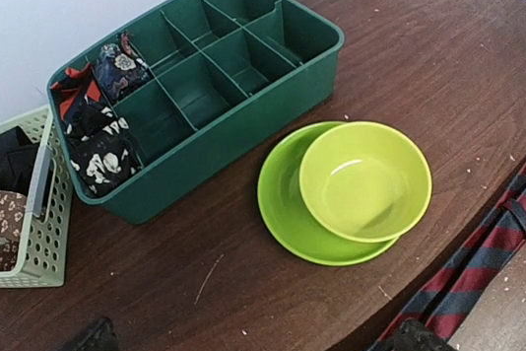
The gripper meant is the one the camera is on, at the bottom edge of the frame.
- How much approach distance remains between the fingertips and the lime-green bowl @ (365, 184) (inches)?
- Still 8.2 inches.
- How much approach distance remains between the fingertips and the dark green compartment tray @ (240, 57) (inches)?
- Still 14.1 inches.
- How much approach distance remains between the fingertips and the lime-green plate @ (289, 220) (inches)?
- Still 7.7 inches.
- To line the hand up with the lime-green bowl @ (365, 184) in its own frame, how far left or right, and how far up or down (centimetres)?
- The in-plane displacement from the gripper axis to the lime-green bowl @ (365, 184) amounts to 10.5 centimetres to the right and 5.1 centimetres down.
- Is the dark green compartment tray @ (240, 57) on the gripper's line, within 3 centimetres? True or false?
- false
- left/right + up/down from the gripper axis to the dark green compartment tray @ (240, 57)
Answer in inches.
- In gripper coordinates, pointing the fingers straight at the dark green compartment tray @ (240, 57) calls for a shift of 0.8 inches to the left and 2.0 inches up.
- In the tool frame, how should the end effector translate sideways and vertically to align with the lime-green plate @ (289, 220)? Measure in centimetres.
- The sideways and vertical offset from the gripper's axis to the lime-green plate @ (289, 220) is 3.1 centimetres to the right and 8.2 centimetres down.
